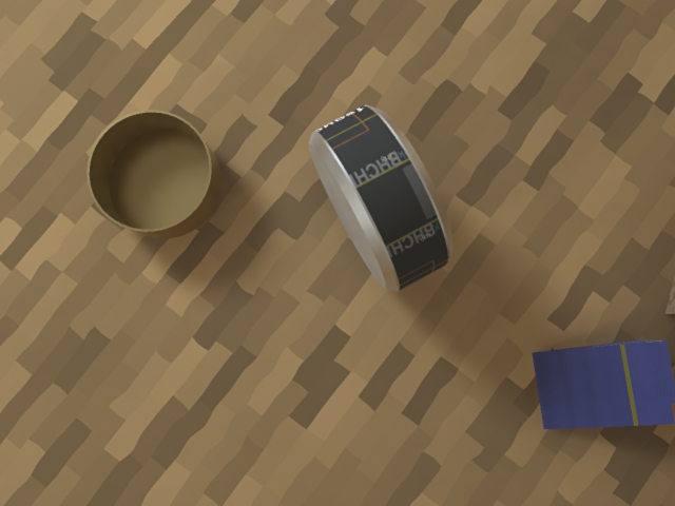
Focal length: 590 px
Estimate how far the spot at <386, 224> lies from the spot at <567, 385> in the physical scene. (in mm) 145 mm.
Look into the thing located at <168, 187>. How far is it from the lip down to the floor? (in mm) 25 mm.
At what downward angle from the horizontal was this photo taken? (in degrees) 83 degrees.
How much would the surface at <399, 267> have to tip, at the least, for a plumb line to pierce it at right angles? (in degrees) 54 degrees.
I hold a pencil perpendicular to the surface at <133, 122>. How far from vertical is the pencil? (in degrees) 89 degrees.
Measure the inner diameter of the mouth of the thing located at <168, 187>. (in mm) 61 mm.
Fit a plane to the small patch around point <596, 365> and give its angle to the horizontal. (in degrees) 23 degrees.
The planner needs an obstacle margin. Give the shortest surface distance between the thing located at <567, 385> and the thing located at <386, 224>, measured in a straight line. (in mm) 75 mm.
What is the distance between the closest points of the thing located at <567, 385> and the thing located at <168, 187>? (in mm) 189 mm.
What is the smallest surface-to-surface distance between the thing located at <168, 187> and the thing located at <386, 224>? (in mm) 51 mm.
